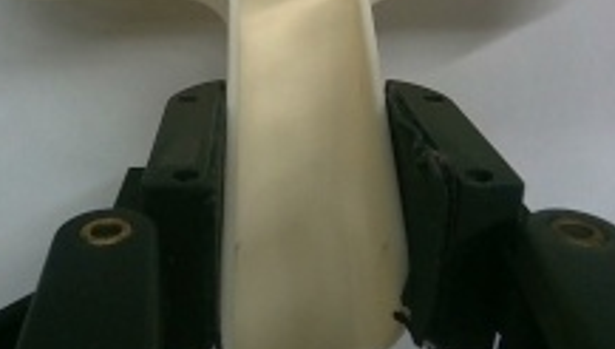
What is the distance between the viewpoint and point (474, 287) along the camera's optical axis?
79mm

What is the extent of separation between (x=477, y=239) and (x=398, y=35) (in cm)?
10.2

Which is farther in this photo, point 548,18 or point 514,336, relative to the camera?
point 548,18

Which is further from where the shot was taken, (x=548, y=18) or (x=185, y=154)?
(x=548, y=18)

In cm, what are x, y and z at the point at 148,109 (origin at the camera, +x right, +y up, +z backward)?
(-4.1, 1.7, -15.5)

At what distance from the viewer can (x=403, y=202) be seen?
0.292 feet

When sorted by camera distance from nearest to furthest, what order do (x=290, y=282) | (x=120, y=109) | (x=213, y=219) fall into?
1. (x=213, y=219)
2. (x=290, y=282)
3. (x=120, y=109)

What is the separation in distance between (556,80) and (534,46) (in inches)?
0.45

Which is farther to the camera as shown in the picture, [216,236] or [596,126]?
[596,126]

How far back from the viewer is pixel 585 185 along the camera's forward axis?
152mm

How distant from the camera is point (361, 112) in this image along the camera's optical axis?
0.341 ft

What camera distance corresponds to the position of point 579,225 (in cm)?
7.6

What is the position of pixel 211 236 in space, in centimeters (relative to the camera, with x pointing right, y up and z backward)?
(-1.2, -0.8, -7.5)

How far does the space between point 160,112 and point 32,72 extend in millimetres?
38

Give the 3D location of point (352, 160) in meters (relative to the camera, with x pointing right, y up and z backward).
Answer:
(0.007, 0.002, -0.100)

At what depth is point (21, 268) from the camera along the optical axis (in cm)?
13.9

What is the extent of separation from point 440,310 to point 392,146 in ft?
0.08

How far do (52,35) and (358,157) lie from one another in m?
0.11

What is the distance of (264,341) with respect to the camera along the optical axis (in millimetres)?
92

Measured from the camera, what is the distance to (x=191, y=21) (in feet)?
0.55

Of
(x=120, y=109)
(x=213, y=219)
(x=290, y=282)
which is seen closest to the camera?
(x=213, y=219)

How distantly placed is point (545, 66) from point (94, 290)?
5.51 inches

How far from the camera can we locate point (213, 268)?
0.08m
